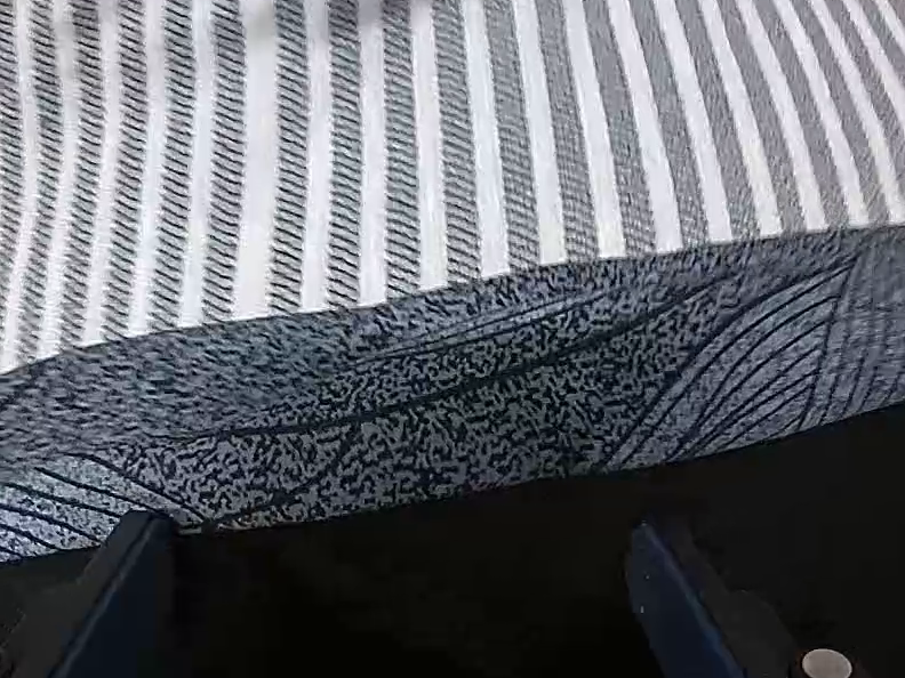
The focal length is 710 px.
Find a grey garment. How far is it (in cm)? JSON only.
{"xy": [618, 364], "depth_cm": 14.5}
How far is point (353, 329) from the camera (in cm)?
15.1
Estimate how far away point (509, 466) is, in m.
0.144
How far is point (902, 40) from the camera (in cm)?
15.6
